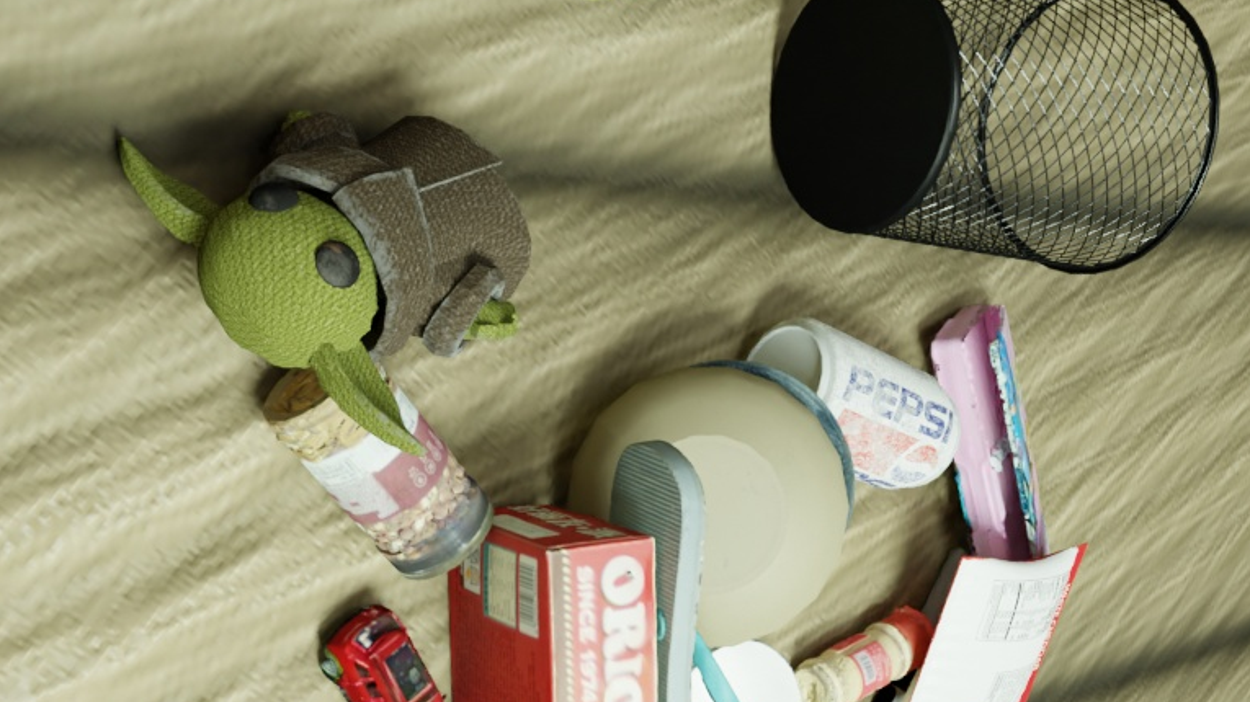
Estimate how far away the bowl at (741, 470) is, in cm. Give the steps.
Opposite edges: (616, 397), (818, 595)
Physical span ≈ 14.8 cm
Apparent span = √((818 - 616)² + (595 - 397)²) = 283 px
Focal length ≈ 1500 px
Distance = focal length × physical span / apparent span = 1500 × 14.8 / 283 = 78.4 cm
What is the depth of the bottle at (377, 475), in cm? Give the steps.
Opposite edges: (288, 370), (461, 563)
Physical span ≈ 11.9 cm
Apparent span = √((461 - 288)² + (563 - 370)²) = 259 px
Distance = focal length × physical span / apparent span = 1500 × 11.9 / 259 = 68.9 cm
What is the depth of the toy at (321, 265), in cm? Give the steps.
Opposite edges: (138, 195), (517, 198)
Physical span ≈ 16.2 cm
Apparent span = √((517 - 138)² + (198 - 195)²) = 379 px
Distance = focal length × physical span / apparent span = 1500 × 16.2 / 379 = 64.1 cm
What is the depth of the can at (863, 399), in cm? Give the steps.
Opposite edges: (795, 320), (939, 476)
Physical span ≈ 12.8 cm
Apparent span = √((939 - 795)² + (476 - 320)²) = 212 px
Distance = focal length × physical span / apparent span = 1500 × 12.8 / 212 = 90.6 cm
